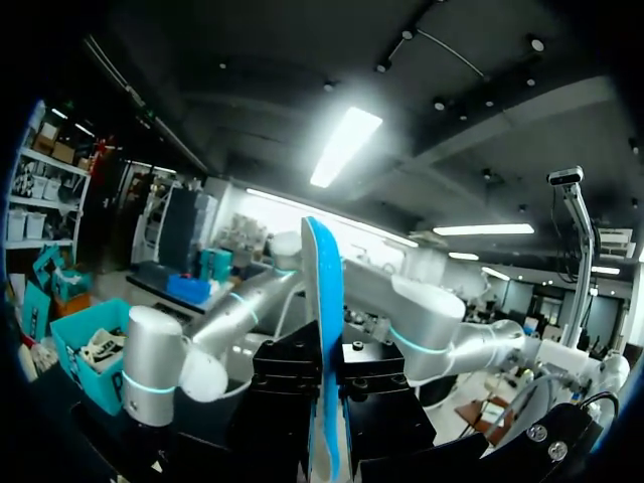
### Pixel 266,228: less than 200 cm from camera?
no

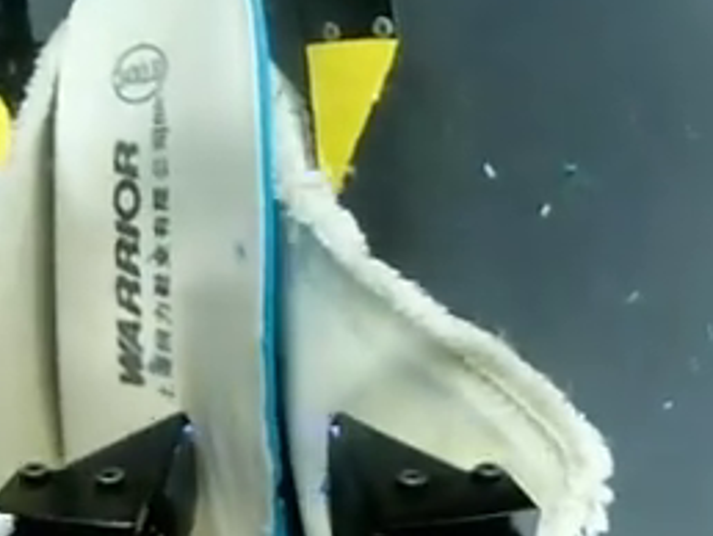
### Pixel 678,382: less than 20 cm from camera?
yes

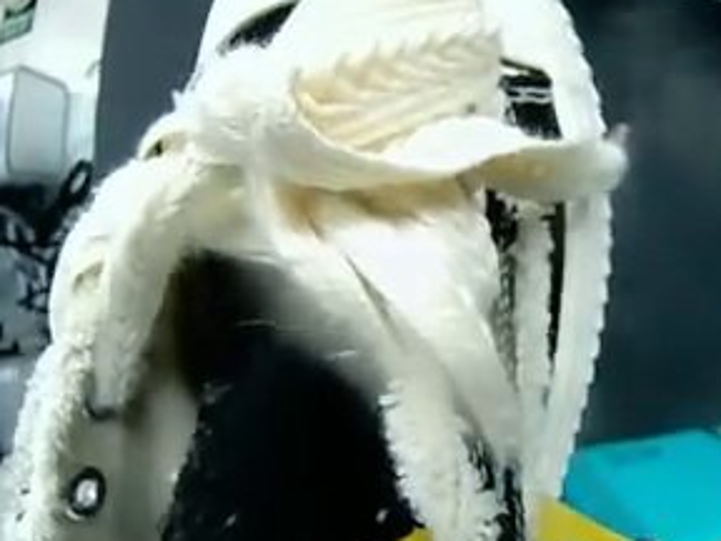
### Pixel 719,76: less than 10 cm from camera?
no

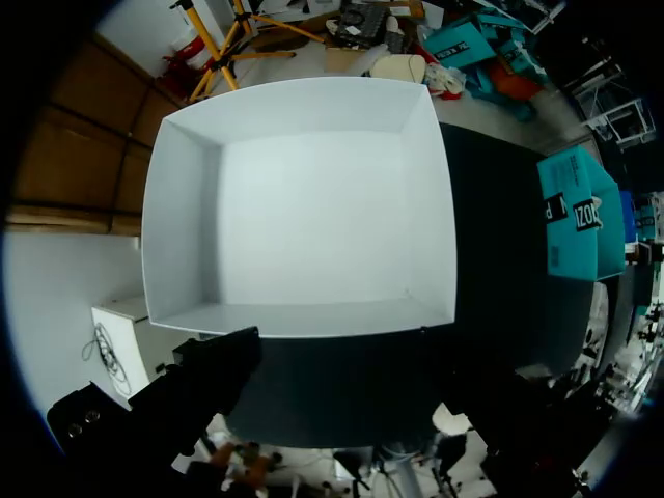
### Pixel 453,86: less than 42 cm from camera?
no

